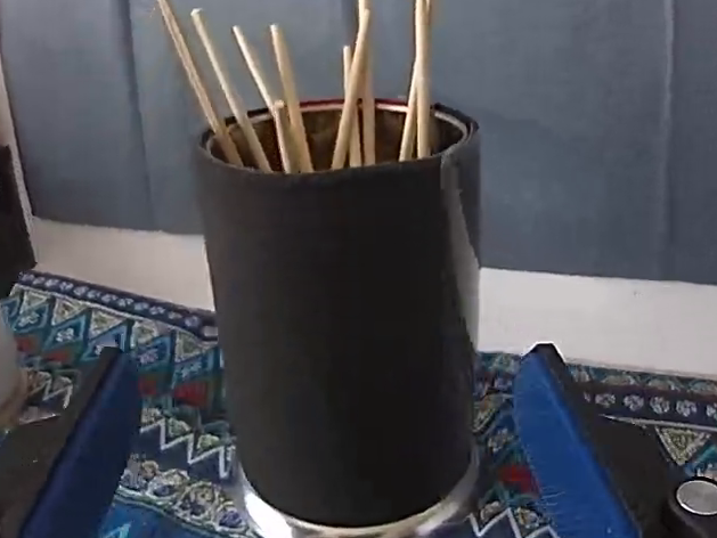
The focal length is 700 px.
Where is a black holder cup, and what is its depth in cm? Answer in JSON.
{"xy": [342, 275], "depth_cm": 22.4}
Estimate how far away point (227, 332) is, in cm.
26.1
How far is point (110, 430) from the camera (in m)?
0.098
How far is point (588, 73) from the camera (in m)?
0.392
